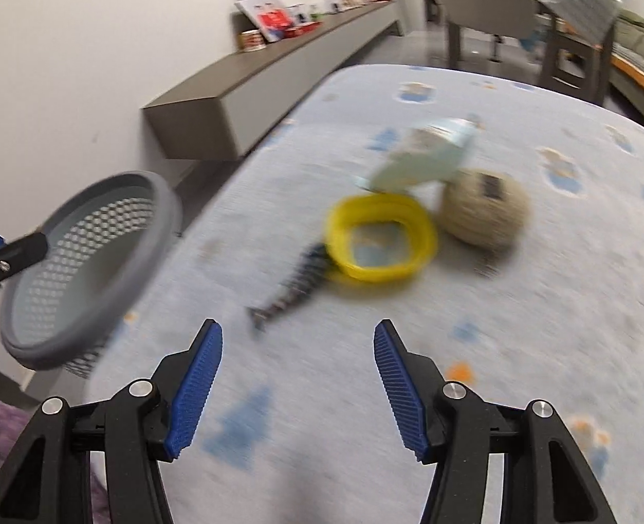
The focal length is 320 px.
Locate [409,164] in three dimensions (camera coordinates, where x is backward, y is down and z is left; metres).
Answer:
(-0.205, -0.066, -0.061)

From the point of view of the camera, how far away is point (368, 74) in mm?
477

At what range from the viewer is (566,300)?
177 millimetres

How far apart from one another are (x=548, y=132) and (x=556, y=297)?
0.887 feet

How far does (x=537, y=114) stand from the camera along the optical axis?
346mm

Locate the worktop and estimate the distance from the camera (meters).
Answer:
(527, 367), 0.156 meters

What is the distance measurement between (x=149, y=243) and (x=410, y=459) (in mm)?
247

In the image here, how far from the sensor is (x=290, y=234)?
25.1cm

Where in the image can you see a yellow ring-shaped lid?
(381, 238)

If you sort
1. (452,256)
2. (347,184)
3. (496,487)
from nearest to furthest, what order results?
1. (496,487)
2. (452,256)
3. (347,184)

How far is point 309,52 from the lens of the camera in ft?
3.392

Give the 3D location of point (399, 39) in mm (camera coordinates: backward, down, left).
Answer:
(-2389, -2078, -778)

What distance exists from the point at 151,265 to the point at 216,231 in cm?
6.4

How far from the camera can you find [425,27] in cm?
268.1

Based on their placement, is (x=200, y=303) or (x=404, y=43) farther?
(x=404, y=43)

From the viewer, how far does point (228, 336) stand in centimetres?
19.8

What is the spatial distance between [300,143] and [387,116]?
0.387 feet

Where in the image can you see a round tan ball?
(486, 207)

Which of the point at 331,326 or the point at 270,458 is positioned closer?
the point at 270,458

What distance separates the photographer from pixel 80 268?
370 mm

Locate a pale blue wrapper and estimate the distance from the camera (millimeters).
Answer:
(429,158), 188 millimeters
